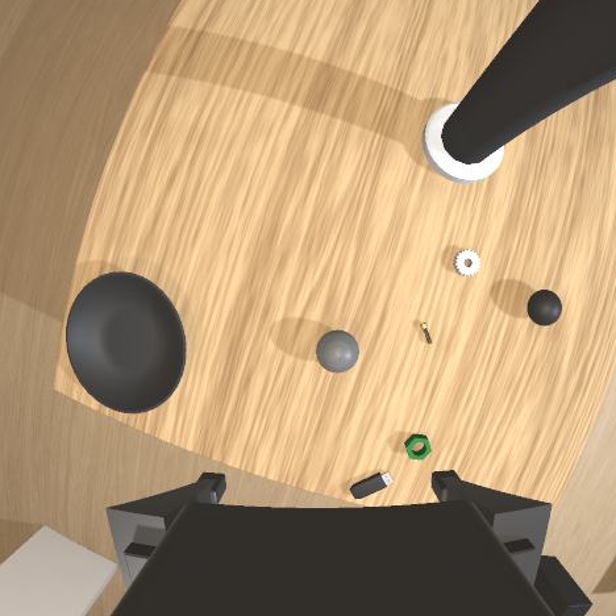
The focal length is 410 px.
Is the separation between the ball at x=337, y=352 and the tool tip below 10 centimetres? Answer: no
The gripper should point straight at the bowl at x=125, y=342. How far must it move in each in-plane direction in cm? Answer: 22.8 centimetres to the left; 1.8 centimetres up
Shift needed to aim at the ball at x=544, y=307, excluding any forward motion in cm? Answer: 22.5 centimetres to the right; 5.9 centimetres up
